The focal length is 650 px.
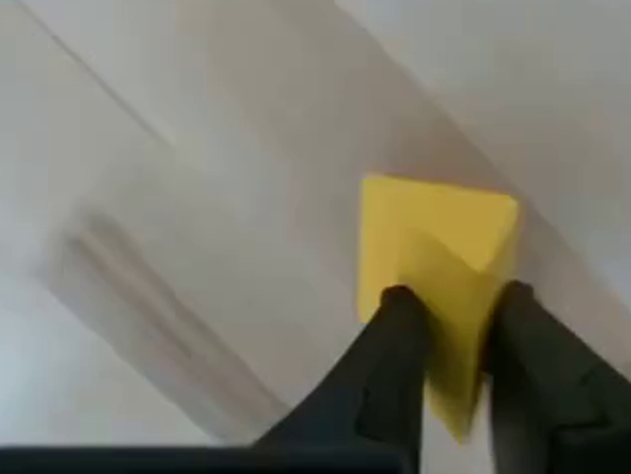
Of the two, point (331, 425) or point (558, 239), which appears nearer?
point (331, 425)

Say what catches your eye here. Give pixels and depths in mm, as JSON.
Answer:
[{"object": "small yellow block", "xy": [438, 251], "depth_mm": 103}]

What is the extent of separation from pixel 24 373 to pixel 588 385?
0.428ft

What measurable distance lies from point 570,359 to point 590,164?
0.051 metres

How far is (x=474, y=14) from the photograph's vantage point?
109 millimetres

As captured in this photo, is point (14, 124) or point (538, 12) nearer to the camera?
point (538, 12)

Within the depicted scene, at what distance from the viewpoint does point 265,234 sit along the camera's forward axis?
0.131 m

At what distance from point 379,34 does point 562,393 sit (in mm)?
73

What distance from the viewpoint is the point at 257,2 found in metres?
0.118

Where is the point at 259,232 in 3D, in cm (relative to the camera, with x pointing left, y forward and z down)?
(1.1, 13.1, -0.1)

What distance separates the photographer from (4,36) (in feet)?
0.429

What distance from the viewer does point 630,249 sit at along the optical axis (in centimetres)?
11.6

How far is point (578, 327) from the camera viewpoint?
4.82 inches

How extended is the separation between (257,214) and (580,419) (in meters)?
0.081

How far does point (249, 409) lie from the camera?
145mm

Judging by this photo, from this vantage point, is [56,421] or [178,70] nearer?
[178,70]

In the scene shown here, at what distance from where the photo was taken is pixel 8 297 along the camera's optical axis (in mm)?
150

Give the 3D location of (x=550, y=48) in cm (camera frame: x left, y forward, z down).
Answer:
(-4.1, 10.8, -3.3)
